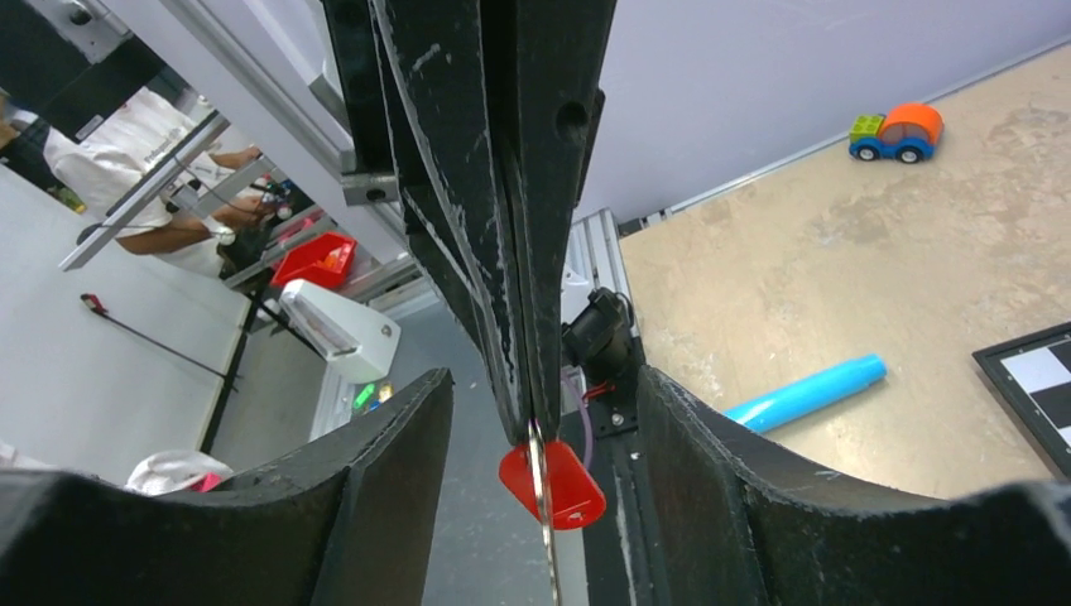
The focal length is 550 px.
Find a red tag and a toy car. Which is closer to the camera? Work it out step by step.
Red tag: at (577, 499), depth ≈ 16.2 cm
Toy car: at (898, 135), depth ≈ 67.1 cm
Comparison: 16.2 < 67.1
Closer: red tag
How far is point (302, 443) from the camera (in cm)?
222.1
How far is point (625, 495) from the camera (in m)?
0.605
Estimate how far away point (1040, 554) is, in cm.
3.2
